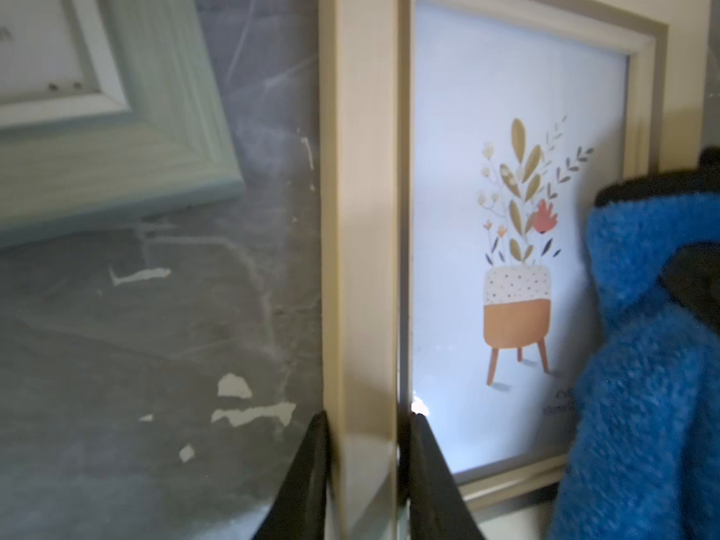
The distance from the camera to point (131, 371) is 3 in.
The real-world distance between point (97, 122) and point (668, 161) is approximately 7 in.
Point (205, 346) lies at roughly 3 in from the camera.
